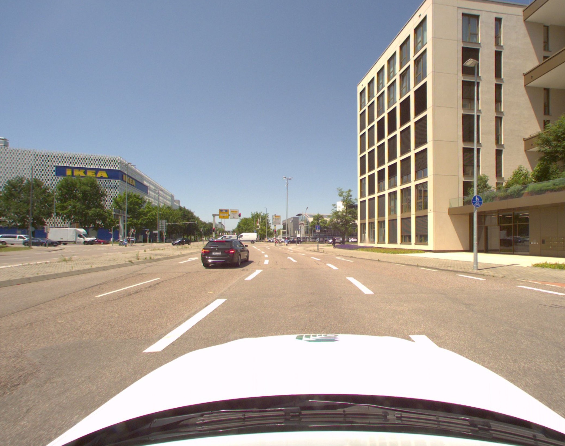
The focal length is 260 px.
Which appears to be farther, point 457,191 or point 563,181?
point 457,191

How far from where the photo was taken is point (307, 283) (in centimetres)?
815

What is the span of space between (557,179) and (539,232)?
4439 millimetres

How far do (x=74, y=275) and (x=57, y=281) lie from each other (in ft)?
4.62

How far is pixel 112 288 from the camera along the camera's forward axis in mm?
8625

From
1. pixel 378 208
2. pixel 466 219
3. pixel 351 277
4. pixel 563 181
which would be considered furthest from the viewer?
pixel 378 208

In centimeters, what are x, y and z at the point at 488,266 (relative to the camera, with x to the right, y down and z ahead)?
(1053, 220, 1211)

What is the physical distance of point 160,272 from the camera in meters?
12.0

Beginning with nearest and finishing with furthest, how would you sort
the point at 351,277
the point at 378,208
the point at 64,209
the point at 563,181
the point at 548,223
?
the point at 351,277
the point at 563,181
the point at 548,223
the point at 378,208
the point at 64,209

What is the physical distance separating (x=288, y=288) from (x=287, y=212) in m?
48.5

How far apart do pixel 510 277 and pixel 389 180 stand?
85.2ft

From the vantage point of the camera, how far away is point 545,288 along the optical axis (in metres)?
6.68

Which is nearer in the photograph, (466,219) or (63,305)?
(63,305)

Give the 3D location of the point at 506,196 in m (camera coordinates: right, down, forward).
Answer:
(18.92, -2.27, 20.09)

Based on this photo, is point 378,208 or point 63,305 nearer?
point 63,305

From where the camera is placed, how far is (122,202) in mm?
83118

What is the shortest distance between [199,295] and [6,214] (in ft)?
323

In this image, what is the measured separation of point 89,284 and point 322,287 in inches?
297

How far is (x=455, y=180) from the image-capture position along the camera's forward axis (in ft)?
82.3

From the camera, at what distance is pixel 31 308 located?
623 cm

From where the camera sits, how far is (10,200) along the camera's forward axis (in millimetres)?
79027

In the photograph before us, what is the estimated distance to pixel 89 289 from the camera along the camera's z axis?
8.51m

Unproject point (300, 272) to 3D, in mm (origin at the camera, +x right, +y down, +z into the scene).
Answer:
(826, 2049, 10789)
